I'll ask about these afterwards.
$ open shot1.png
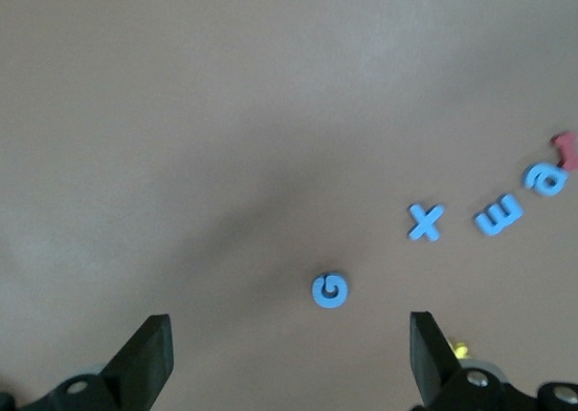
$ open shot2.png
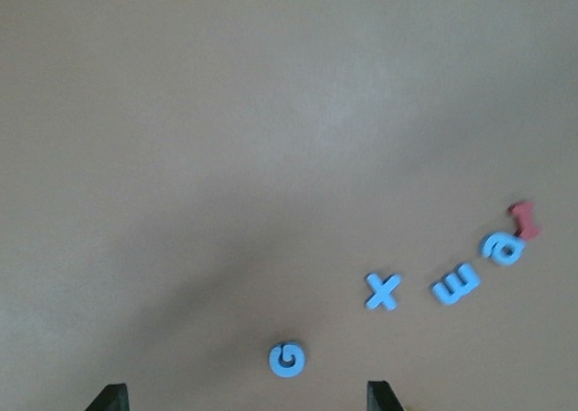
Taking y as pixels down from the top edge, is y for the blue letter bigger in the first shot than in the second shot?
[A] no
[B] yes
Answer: A
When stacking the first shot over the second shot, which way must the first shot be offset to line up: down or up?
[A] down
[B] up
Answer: A
